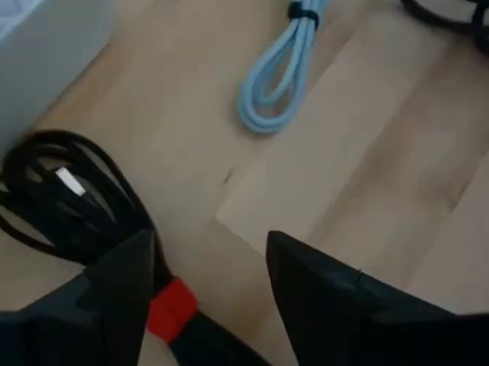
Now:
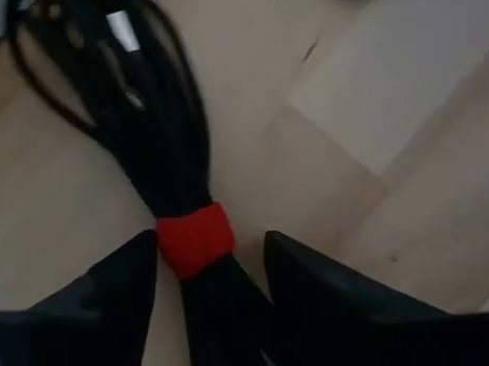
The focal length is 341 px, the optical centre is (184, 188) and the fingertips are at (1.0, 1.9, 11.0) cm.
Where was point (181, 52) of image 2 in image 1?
[121, 180]
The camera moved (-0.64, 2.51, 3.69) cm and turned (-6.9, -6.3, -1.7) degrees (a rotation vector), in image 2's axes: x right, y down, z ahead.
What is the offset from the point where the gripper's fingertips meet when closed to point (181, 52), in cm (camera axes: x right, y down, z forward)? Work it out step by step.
Same point in image 1: (121, 180)
Lens distortion: small
With the camera's turn undone = (121, 180) rotated by (6.9, 6.3, 1.7) degrees = (160, 138)
Disparity in y = 138 − 52 = 86 px
Pixels from centre = 138 − 188 = -50 px
Depth = (focal length × move down − pixels from centre × move ahead) / disparity = (341 × 2.51 − (-50) × 3.69) / 86 = (855.91 − (-184.5)) / 86 = 1040.41 / 86 = 12.1 cm
Right of the camera = (x − centre x) × depth / focal length = (181 − 184) × 12.1 / 341 = -0.1 cm
Down from the camera = (y − centre y) × depth / focal length = (52 − 188) × 12.1 / 341 = -4.8 cm
Offset = (right, down, depth) − fingertips = (-0.1, -4.8, 12.1) − (1.0, 1.9, 11.0) = (-1.1, -6.7, 1.1) cm
Would the fingertips close on that exact spot? no
